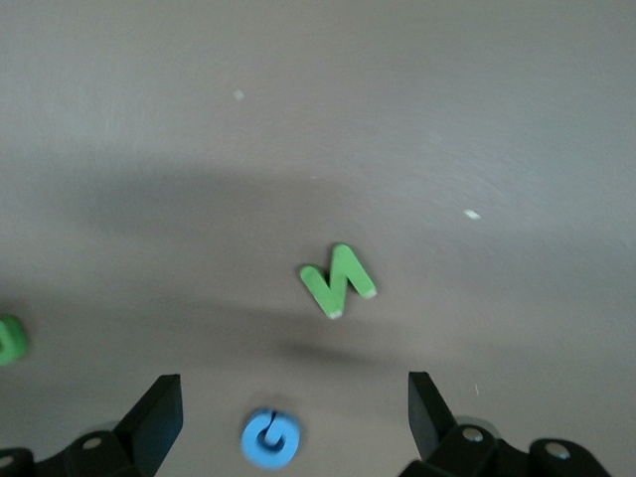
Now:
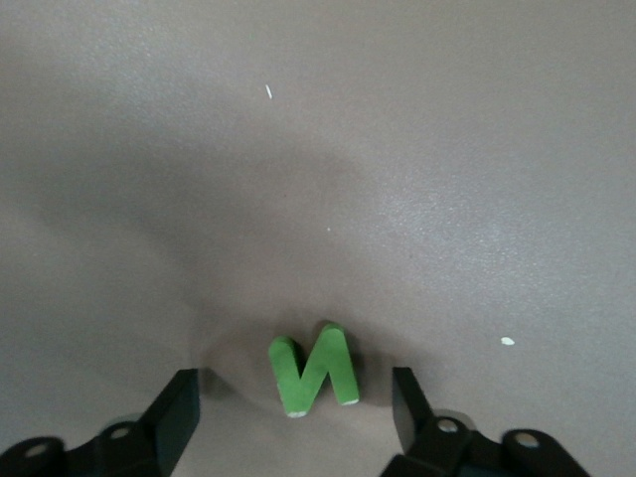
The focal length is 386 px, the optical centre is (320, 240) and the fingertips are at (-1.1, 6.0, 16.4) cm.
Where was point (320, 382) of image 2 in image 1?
[344, 286]
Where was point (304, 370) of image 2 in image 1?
[330, 282]
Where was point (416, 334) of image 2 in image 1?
[403, 231]
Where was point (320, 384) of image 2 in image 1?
[345, 288]
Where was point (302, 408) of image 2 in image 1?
[338, 309]
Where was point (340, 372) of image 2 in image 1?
[355, 274]
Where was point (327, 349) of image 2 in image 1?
[341, 261]
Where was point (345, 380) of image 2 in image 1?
[361, 278]
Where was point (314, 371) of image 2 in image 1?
[337, 280]
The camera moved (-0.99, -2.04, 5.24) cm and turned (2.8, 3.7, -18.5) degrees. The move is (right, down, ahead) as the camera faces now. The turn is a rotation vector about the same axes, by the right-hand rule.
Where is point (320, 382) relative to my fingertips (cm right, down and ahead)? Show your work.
In image 1: (344, 286)
Lens distortion: small
Corrected for the turn = (344, 286) rotated by (-2.8, -3.7, 18.5) degrees = (301, 306)
Parallax in y = 306 - 382 = -76 px
Pixels from centre = 306 - 240 = 66 px
Depth = (focal length * move down - pixels from centre * move ahead) / parallax = (386 * (-2.04) - 66 * 5.24) / (-76) = (-787.44 - 345.84) / (-76) = -1133.28 / (-76) = 14.9 cm
Right of the camera = (x - centre x) * depth / focal length = (320 - 320) * 14.9 / 386 = 0.0 cm
Down from the camera = (y - centre y) * depth / focal length = (382 - 240) * 14.9 / 386 = 5.5 cm
Offset = (right, down, depth) - fingertips = (0.0, 5.5, 14.9) - (-1.1, 6.0, 16.4) = (1.1, -0.5, -1.5) cm
Would closing now pinch that exact spot? yes
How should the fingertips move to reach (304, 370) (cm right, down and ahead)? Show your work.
In image 1: (330, 282)
Lens distortion: small
Corrected for the turn = (330, 282) rotated by (-2.8, -3.7, 18.5) degrees = (288, 298)
Parallax in y = 298 - 370 = -72 px
Pixels from centre = 298 - 240 = 58 px
Depth = (focal length * move down - pixels from centre * move ahead) / parallax = (386 * (-2.04) - 58 * 5.24) / (-72) = (-787.44 - 303.92) / (-72) = -1091.36 / (-72) = 15.2 cm
Right of the camera = (x - centre x) * depth / focal length = (304 - 320) * 15.2 / 386 = -0.6 cm
Down from the camera = (y - centre y) * depth / focal length = (370 - 240) * 15.2 / 386 = 5.1 cm
Offset = (right, down, depth) - fingertips = (-0.6, 5.1, 15.2) - (-1.1, 6.0, 16.4) = (0.5, -0.9, -1.2) cm
Would closing now pinch that exact spot? yes
